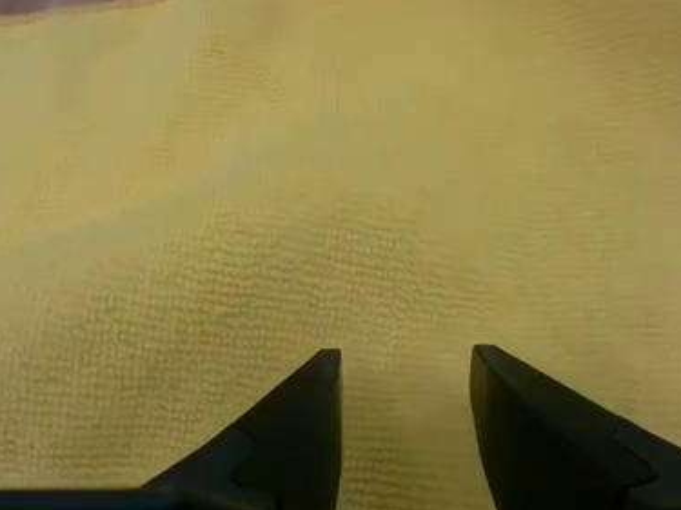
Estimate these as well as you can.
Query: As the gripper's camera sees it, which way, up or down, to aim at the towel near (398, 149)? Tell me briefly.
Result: Up.
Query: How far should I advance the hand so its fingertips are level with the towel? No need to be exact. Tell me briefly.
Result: Approximately 4 centimetres.
